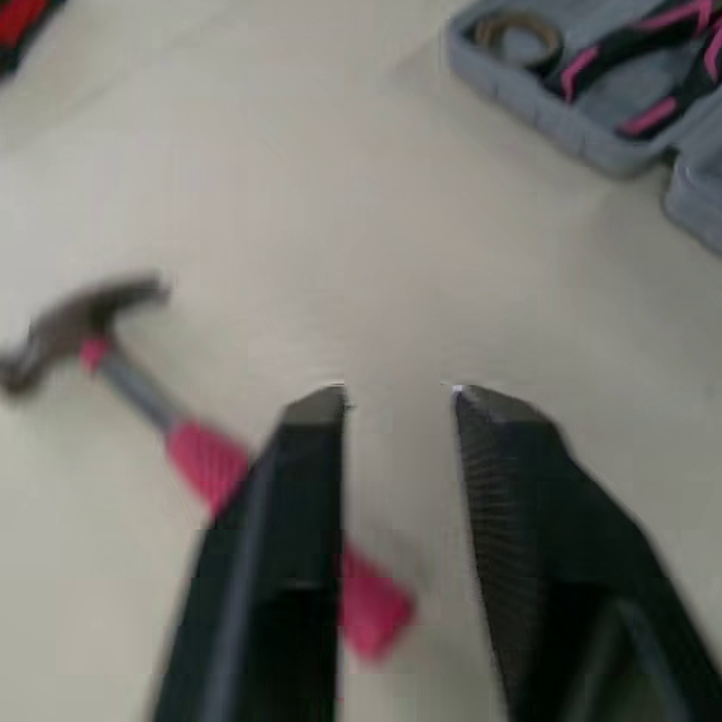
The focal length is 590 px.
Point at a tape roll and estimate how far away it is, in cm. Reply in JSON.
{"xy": [492, 26], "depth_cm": 30.0}
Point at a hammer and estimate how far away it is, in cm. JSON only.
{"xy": [75, 330], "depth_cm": 23.0}
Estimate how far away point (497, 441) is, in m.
0.075
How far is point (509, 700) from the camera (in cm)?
7.3
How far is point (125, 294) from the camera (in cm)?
24.4
